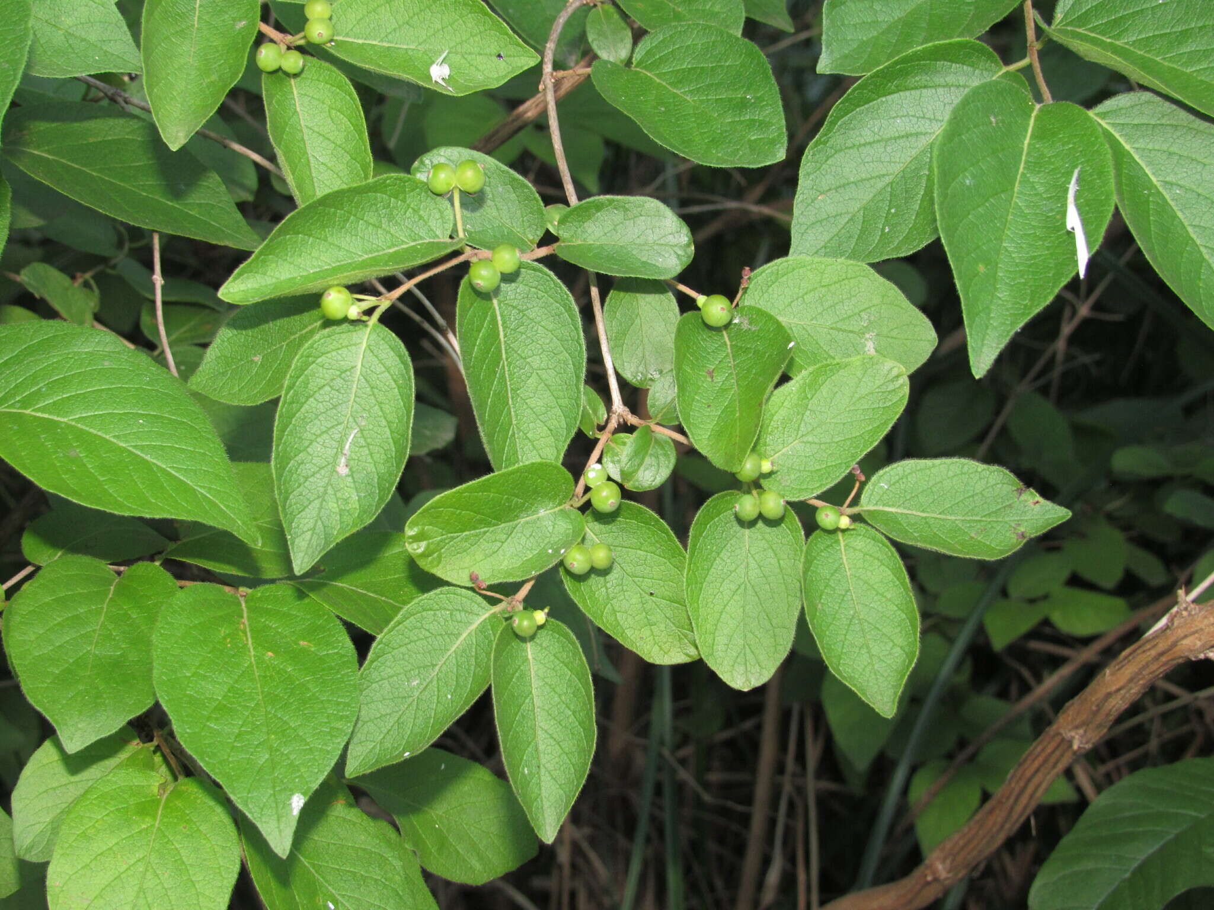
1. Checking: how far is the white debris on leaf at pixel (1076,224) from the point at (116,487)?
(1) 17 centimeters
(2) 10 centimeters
1
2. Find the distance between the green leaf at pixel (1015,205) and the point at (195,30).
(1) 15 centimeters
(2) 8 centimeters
1
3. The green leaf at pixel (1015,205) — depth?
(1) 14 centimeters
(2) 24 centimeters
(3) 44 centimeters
2
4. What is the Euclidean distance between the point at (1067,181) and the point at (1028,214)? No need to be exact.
1 centimeter
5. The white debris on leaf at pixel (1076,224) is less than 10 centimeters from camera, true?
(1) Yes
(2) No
2
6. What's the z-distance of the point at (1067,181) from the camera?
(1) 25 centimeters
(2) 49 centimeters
1
